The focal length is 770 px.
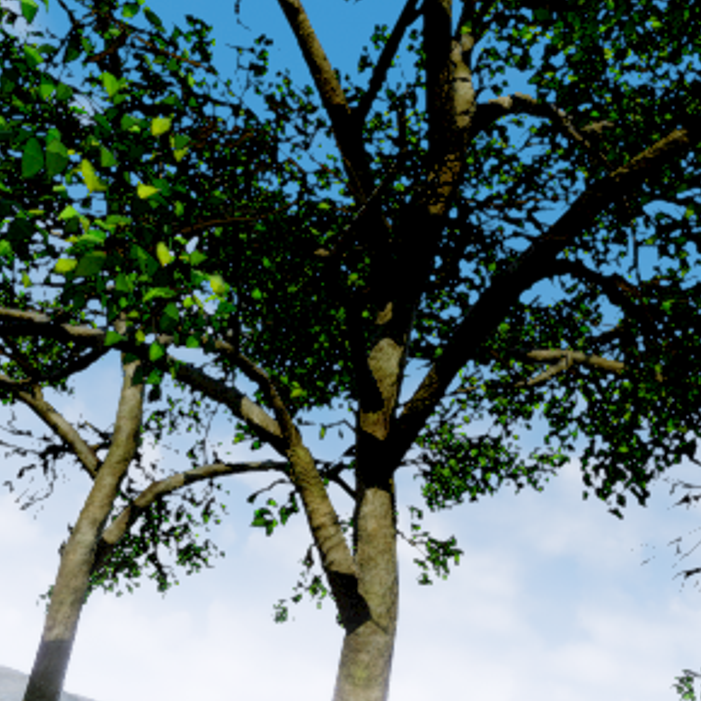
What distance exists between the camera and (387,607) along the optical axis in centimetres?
864

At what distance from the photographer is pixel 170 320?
4624mm

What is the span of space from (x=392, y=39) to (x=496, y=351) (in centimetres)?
773

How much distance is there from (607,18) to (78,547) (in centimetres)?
1848

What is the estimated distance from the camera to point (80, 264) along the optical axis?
389 cm

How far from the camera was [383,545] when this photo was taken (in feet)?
29.9

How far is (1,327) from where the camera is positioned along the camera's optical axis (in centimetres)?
1172

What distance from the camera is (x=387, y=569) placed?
29.3 ft

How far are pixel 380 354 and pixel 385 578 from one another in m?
3.25

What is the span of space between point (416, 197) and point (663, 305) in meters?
5.16

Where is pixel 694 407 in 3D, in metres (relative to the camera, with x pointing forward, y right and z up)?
(12.31, 5.41, -1.01)

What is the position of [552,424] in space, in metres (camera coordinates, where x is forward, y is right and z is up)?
(30.94, 8.02, -3.21)

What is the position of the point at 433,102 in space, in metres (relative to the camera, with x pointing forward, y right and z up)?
(11.52, 1.13, 3.24)

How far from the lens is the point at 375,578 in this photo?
8.77 metres

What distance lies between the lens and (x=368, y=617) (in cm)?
848

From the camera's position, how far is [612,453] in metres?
12.5
